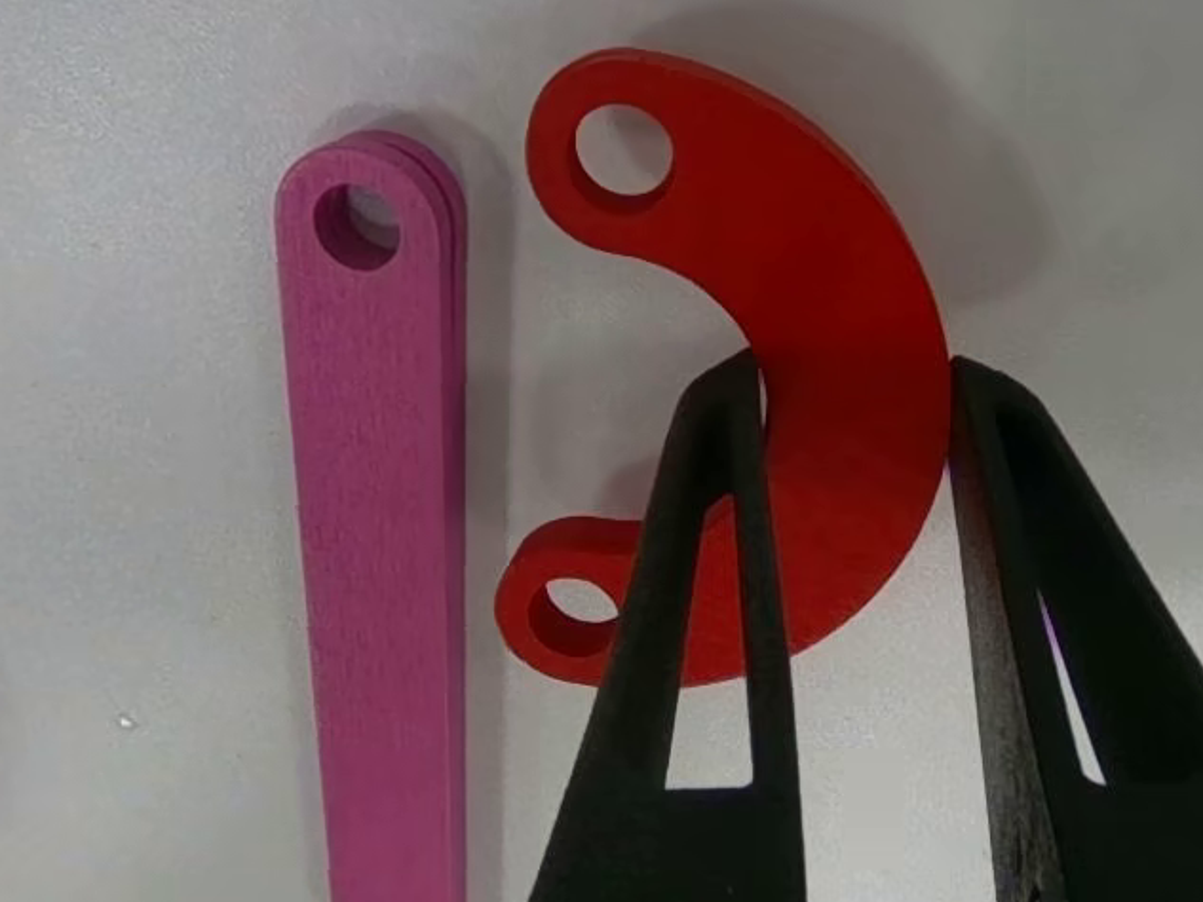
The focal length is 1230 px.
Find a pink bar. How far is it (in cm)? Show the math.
Pixel: (382, 534)
Endpoints: (303, 563), (464, 563)
Span in the image = 464 − 303 = 161 px
True span ≈ 1.9 cm
Depth = focal length × true span / span in the image = 1230 × 1.9 / 161 = 14.5 cm
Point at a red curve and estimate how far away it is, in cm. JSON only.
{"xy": [801, 348], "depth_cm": 12.1}
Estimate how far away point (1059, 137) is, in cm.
12.2
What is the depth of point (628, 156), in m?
0.125
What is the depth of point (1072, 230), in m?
0.126
